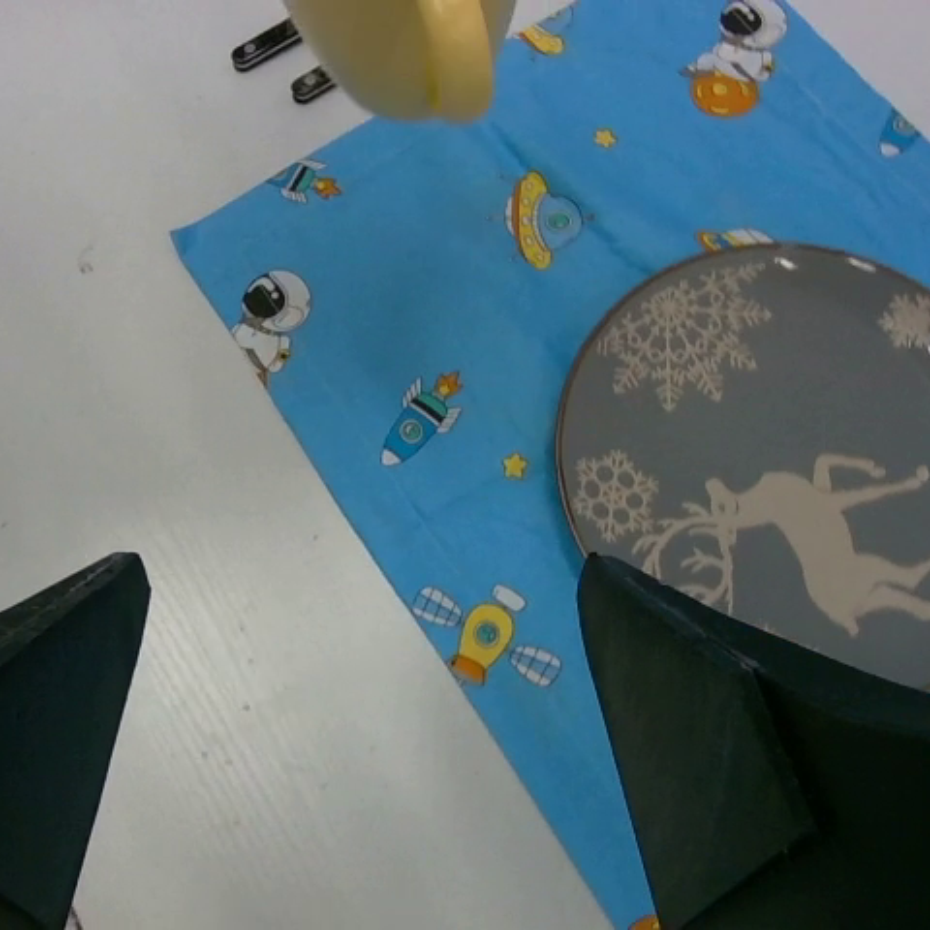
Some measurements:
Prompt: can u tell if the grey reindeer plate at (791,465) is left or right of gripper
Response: right

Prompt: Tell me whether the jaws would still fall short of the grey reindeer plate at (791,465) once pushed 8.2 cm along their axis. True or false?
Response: true

